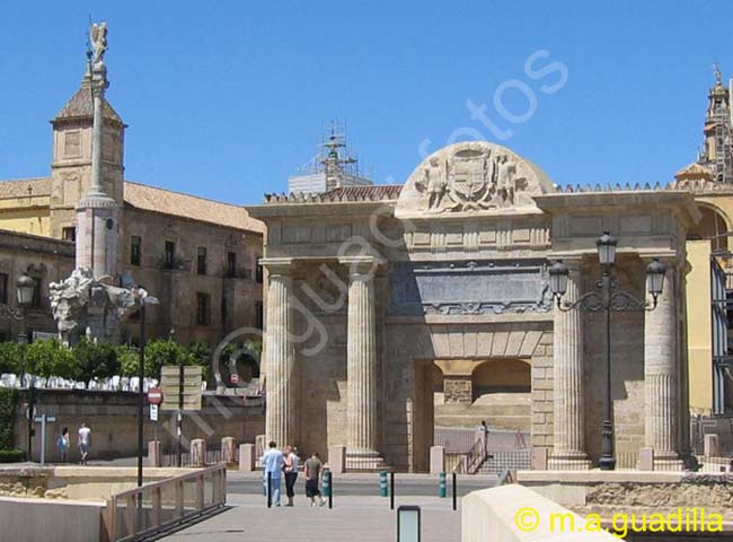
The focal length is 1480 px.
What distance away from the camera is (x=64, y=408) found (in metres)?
47.1

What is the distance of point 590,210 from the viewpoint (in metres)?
35.0

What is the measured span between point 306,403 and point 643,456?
8.92 m

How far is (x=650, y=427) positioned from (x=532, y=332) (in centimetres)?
376

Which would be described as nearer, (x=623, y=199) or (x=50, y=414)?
(x=623, y=199)

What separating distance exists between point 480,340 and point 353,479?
4.64m

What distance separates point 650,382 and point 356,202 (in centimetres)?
838

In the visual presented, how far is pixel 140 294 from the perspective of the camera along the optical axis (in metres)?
27.6

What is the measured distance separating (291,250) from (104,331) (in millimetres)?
30167

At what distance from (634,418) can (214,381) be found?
4586 centimetres

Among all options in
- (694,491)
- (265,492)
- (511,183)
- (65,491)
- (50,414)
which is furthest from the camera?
(50,414)

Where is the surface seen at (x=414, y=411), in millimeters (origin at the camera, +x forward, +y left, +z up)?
(37094, -1199, -3513)

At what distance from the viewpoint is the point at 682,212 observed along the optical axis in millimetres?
35406

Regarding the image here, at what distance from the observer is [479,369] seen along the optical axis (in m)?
75.4

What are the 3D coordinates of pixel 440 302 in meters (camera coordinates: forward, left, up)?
(36.78, -1.83, -0.77)

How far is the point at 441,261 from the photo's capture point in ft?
120

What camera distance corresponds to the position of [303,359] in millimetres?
37750

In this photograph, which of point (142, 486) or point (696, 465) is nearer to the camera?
point (142, 486)

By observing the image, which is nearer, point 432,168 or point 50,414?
point 432,168

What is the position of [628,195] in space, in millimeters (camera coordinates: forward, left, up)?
(34469, -6097, 1744)

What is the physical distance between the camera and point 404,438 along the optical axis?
3700 cm

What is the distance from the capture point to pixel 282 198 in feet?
124

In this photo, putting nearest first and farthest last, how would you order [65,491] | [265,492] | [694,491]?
[694,491] → [65,491] → [265,492]
